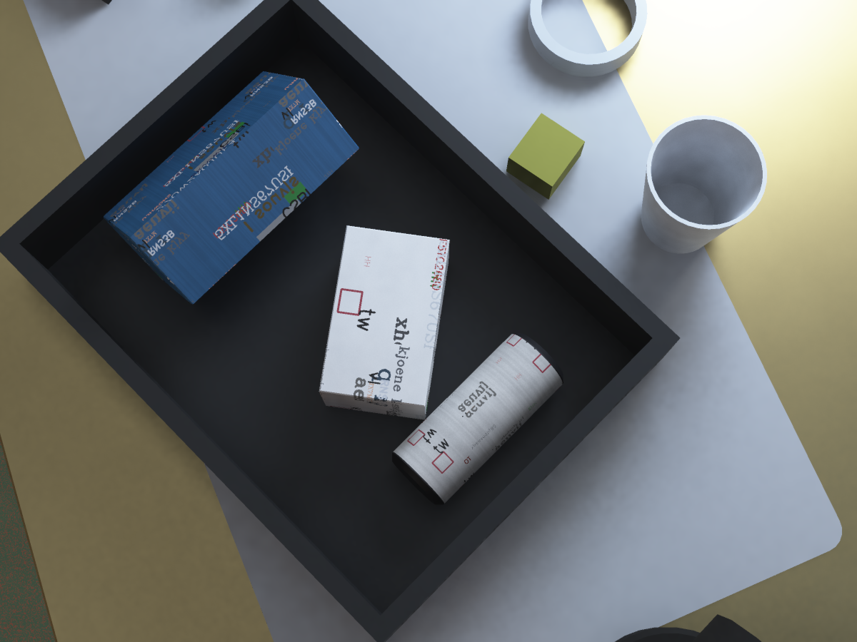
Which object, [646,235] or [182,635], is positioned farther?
[646,235]

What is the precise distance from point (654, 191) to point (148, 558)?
1.500 feet

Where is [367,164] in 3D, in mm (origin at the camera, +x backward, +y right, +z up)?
(-1040, -48, 124)

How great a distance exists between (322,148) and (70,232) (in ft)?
0.691

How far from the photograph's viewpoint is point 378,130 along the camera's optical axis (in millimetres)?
1046

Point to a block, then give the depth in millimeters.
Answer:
(545,155), 1010 millimeters

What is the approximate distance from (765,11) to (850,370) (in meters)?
0.302

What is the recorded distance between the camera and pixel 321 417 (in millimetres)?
995

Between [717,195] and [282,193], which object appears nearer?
[282,193]

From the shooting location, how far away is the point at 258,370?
1003 mm

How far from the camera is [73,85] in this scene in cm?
105.8

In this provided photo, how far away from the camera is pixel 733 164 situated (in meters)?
0.971

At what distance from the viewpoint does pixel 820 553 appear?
974 millimetres

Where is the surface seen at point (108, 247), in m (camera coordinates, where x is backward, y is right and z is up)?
(-1.025, -0.250, 0.058)

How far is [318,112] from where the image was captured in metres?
0.943

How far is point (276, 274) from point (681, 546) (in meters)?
0.371

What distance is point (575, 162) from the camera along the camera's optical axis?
3.418ft

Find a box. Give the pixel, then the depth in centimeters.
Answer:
(385, 322), 94.5 centimeters
